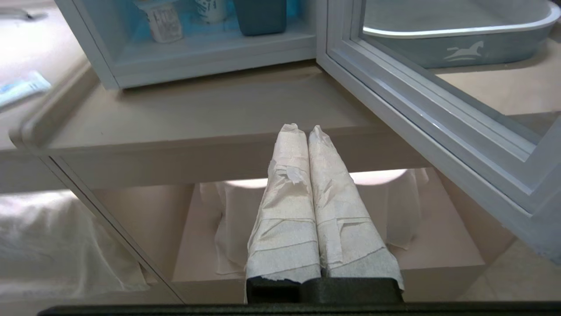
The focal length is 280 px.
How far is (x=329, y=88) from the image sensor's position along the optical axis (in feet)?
1.45

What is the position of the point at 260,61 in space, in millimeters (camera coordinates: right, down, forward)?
(-37, -162, 471)

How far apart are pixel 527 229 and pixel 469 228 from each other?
2.181 feet

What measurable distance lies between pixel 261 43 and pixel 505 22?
46.6cm

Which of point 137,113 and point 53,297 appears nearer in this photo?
point 137,113

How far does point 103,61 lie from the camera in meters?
0.43

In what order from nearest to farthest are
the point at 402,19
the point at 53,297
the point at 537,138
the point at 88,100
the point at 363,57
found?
the point at 537,138, the point at 363,57, the point at 88,100, the point at 402,19, the point at 53,297

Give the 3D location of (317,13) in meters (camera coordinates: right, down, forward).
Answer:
(0.049, -0.209, 0.405)

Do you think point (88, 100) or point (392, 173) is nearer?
point (88, 100)

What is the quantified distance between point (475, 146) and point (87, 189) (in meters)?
0.54

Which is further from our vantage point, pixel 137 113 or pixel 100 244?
pixel 100 244

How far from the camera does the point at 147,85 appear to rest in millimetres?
467

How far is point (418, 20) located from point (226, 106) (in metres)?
0.46

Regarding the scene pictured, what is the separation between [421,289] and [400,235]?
0.21 m

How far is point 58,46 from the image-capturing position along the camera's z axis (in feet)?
2.12

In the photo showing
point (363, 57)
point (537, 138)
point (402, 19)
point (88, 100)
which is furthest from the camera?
point (402, 19)

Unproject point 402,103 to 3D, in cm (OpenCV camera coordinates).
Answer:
(13.0, -6.2, 31.1)

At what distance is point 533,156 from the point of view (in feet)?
0.69

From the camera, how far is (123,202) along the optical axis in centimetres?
56.9

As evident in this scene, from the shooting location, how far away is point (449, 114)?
0.27 metres

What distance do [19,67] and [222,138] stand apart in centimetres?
52.0

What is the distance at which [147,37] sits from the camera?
0.48m

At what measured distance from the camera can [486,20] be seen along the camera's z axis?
1.849 ft
